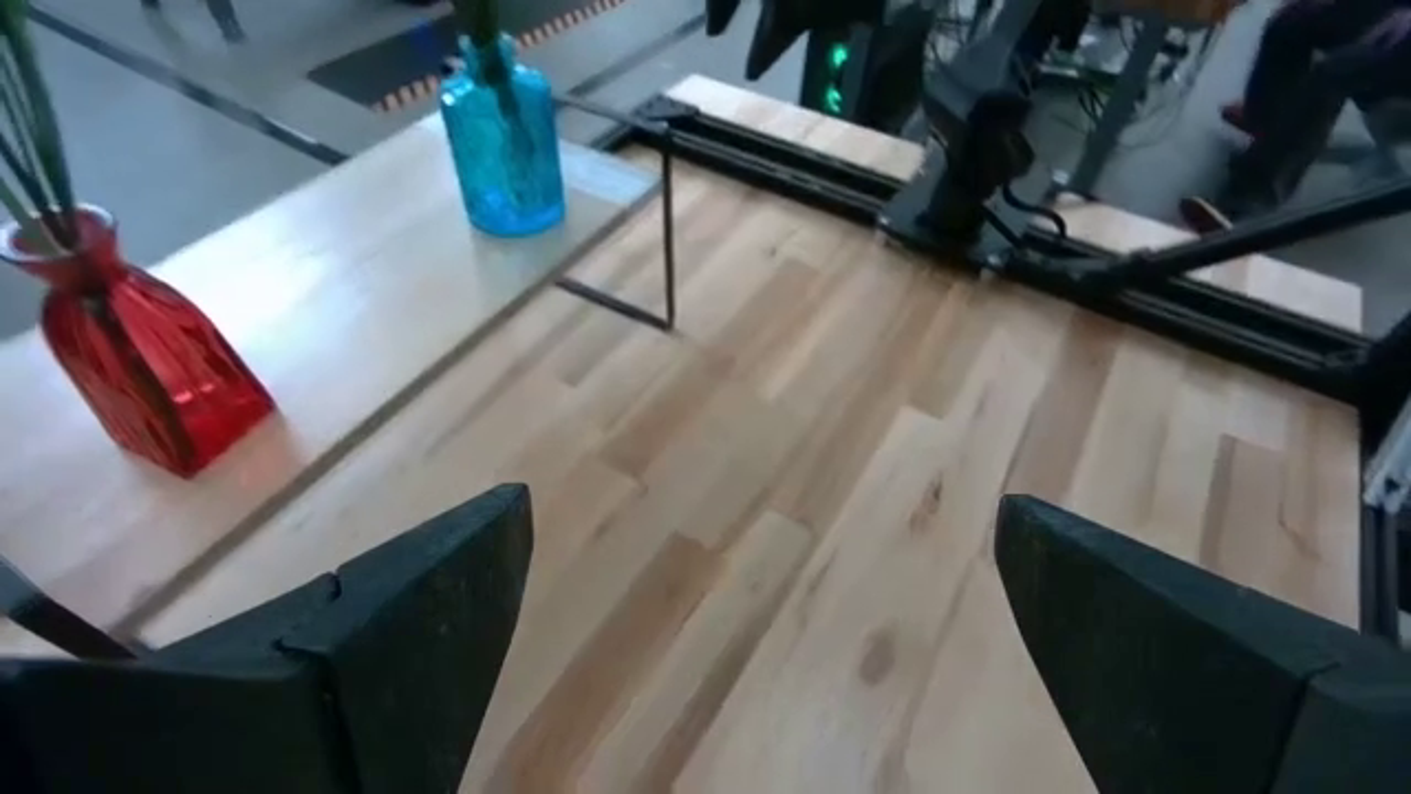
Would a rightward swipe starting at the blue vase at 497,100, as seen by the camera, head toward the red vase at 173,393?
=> No.
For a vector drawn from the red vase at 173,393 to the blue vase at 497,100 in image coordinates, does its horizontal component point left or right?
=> Right.
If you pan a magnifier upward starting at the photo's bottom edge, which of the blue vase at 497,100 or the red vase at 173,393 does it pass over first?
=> The red vase.
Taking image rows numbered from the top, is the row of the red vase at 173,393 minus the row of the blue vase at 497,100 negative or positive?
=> Positive.
